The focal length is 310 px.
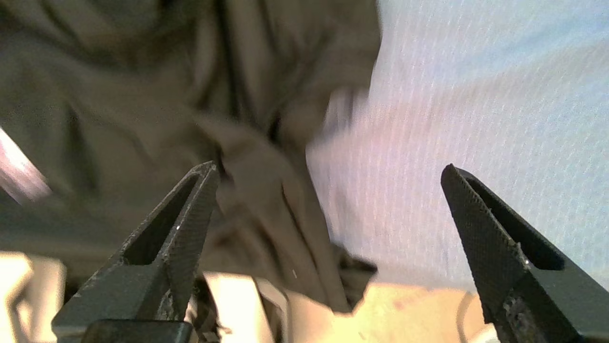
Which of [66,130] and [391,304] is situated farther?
[391,304]

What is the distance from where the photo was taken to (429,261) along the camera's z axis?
0.224 metres

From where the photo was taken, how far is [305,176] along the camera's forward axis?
0.205 meters

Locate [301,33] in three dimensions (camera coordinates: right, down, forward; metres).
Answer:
(-0.002, -0.086, 0.189)

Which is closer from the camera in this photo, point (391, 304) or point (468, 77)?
point (468, 77)

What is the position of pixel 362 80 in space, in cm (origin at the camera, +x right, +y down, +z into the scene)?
(3.5, -5.7, 19.1)

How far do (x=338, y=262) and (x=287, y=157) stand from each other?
0.087m

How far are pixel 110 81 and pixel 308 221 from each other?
15.0 centimetres

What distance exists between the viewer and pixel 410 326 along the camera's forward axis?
2.731ft

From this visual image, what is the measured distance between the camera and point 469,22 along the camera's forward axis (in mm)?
186

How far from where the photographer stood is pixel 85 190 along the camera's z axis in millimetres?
212

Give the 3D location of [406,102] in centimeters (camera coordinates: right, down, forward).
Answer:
(6.5, -4.6, 19.8)

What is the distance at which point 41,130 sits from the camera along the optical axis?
0.642 ft

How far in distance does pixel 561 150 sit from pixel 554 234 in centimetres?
6.0

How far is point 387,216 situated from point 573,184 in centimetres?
12.5

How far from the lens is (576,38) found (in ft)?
0.599

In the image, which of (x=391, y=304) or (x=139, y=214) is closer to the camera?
(x=139, y=214)

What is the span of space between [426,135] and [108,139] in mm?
210

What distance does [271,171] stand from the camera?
0.199m

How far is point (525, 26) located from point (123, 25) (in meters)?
0.237

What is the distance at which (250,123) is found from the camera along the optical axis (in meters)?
0.197
